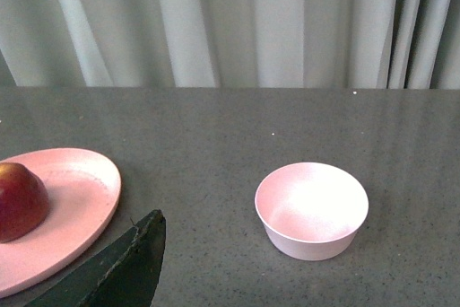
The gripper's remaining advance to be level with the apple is 0.220 metres.
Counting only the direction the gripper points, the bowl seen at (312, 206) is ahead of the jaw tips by 0.261 metres.
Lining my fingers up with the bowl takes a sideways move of 0.026 metres right.
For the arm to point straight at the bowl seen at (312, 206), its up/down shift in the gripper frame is 0.220 metres down.
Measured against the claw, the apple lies left.
